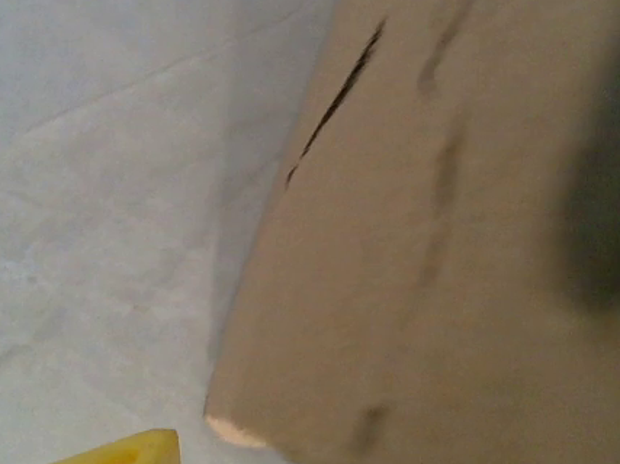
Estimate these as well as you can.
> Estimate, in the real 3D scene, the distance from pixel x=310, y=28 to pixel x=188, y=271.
9.9cm.
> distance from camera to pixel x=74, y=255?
16.2cm.
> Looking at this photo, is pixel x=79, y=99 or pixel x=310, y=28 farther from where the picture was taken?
Pixel x=310, y=28.
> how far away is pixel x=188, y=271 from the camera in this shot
17.0cm.
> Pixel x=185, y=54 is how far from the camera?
18.9cm.
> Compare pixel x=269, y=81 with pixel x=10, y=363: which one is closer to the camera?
Pixel x=10, y=363.
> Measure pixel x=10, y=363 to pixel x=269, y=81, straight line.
12.0cm.
